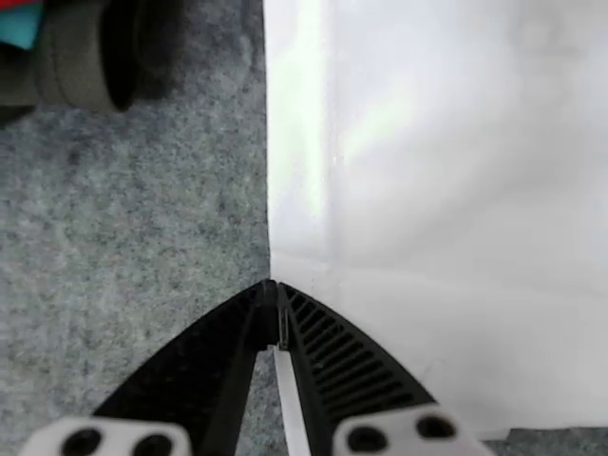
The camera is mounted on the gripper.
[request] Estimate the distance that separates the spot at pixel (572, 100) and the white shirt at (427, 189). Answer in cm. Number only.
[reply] 4.7
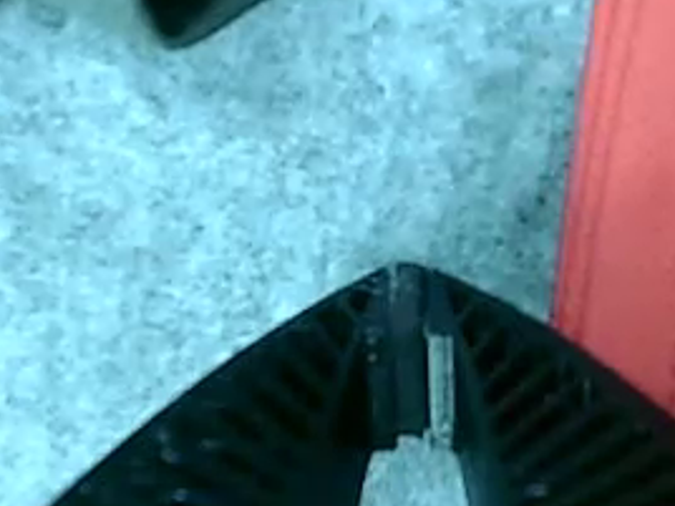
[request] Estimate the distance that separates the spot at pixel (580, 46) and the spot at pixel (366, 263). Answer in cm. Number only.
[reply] 3.2
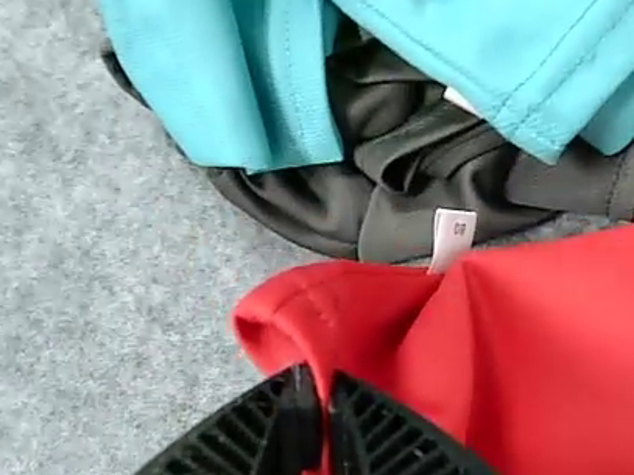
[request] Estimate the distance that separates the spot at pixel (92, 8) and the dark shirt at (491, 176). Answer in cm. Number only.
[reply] 17.6
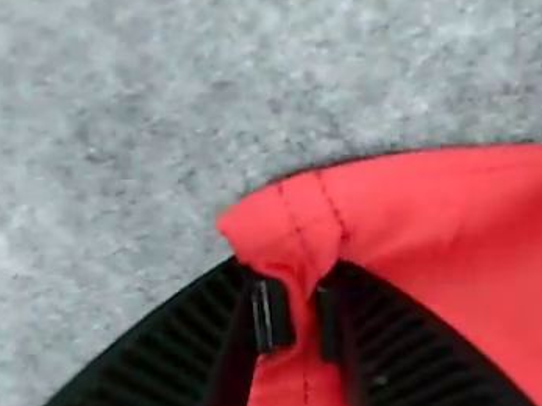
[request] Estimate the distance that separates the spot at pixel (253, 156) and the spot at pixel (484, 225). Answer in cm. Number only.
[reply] 3.8
